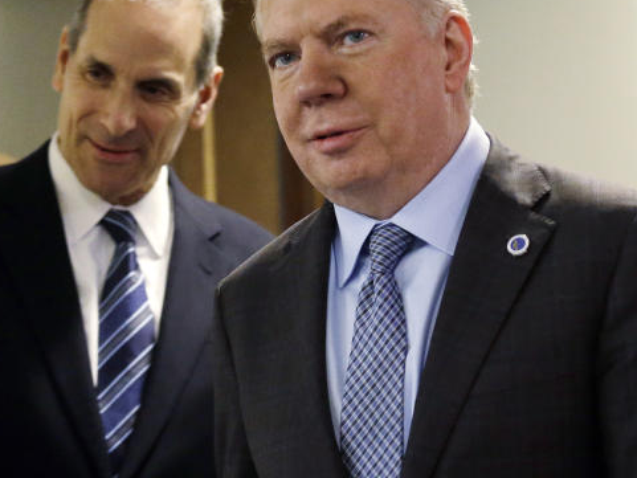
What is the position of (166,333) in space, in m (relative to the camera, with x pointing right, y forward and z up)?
(-0.25, 2.74, -0.16)

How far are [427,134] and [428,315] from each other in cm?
23

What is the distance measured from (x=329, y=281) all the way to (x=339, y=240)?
2.6 inches

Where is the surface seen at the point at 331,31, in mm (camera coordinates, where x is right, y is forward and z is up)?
(17, 2057, 259)

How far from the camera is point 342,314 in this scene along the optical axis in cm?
214

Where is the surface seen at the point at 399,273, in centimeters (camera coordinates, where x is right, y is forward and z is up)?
(10, 208, -4)

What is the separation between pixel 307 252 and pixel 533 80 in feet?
12.7

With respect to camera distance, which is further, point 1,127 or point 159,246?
point 1,127

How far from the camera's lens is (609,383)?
6.24ft

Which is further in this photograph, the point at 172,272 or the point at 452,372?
the point at 172,272

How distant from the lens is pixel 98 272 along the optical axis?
2802 millimetres

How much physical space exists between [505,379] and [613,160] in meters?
4.01

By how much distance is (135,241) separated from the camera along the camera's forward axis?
2856 mm

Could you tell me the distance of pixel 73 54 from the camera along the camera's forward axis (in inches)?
113

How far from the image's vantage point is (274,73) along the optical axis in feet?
6.97

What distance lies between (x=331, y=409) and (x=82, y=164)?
92 cm

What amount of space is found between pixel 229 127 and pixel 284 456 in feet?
12.4

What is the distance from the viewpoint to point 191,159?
5001 mm

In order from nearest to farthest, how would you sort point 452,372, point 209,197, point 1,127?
point 452,372 < point 1,127 < point 209,197

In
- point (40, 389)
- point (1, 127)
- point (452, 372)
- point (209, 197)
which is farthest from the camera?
point (209, 197)

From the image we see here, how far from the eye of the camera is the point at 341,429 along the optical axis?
204 centimetres

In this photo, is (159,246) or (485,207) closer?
(485,207)

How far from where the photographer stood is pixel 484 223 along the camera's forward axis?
2023 mm
